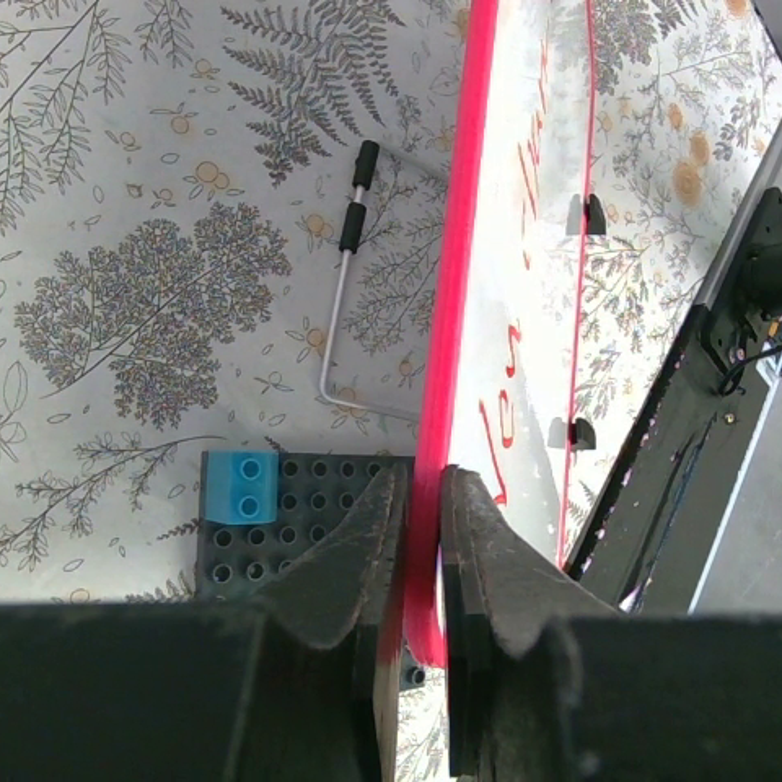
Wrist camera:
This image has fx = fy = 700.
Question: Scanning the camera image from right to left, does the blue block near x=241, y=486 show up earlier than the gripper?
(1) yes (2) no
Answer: 2

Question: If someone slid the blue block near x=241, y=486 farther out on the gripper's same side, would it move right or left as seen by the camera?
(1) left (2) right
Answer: 1

